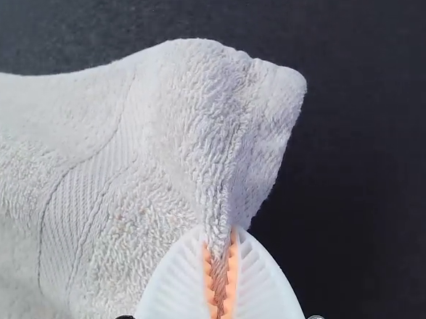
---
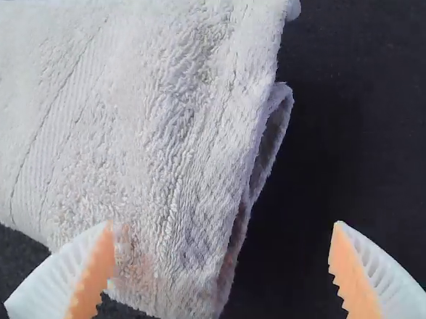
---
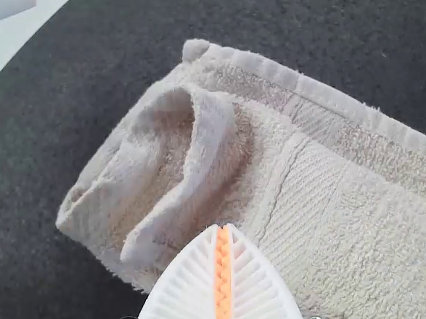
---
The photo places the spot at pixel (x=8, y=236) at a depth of 9.5 inches.
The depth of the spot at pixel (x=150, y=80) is 9.7 inches.
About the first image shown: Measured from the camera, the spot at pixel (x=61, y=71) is 10.3 inches away.
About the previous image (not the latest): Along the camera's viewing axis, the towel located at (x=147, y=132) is 4.5 inches out.
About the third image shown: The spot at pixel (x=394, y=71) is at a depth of 7.5 inches.
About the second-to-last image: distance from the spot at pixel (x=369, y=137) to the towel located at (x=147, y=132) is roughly 3.1 inches
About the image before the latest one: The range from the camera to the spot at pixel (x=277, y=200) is 5.5 inches.
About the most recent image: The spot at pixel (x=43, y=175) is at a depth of 9.9 inches.
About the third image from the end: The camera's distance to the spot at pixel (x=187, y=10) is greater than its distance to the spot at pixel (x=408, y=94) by 2.2 inches.
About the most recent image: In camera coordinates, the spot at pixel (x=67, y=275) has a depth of 8.2 inches.
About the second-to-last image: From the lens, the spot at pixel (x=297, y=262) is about 5.2 inches away.
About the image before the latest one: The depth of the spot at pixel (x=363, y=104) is 5.4 inches.
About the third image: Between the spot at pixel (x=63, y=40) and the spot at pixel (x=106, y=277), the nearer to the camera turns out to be the spot at pixel (x=106, y=277).
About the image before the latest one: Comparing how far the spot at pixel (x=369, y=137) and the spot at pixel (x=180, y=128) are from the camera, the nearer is the spot at pixel (x=180, y=128).
